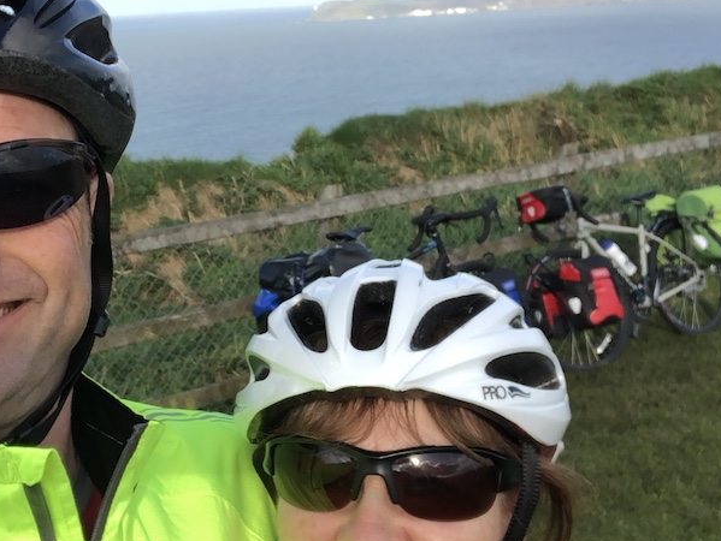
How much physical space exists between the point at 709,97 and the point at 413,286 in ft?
58.8

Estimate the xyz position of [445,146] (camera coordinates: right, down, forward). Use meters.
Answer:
(1.39, -2.05, 15.45)

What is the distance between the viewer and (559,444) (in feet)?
7.48

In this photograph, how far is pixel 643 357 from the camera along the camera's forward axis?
7.92m

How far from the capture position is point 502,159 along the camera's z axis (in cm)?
1530

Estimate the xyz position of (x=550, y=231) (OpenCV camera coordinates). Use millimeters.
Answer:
(1643, -344, 8305)

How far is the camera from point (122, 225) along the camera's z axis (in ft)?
35.3

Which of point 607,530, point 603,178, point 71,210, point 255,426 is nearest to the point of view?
point 71,210

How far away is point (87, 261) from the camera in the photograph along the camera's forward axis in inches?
71.0

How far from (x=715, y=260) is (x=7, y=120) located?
798cm

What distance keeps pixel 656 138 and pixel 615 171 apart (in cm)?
455

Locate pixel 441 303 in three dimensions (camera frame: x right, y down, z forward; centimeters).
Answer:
(19, 8, 220)

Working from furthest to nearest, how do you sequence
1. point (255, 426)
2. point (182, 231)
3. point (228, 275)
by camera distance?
point (228, 275)
point (182, 231)
point (255, 426)

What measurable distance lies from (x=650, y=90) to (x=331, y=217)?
13.5 meters

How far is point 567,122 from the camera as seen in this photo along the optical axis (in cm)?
1680

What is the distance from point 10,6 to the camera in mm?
1811

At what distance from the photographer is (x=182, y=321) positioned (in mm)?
6466

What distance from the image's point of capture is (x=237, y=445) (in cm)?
200

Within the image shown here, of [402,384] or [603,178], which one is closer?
[402,384]

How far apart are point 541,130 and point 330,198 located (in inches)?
415

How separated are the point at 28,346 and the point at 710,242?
7673 mm

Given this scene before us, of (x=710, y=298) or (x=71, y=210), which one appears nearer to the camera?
(x=71, y=210)

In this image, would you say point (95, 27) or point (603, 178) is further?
point (603, 178)
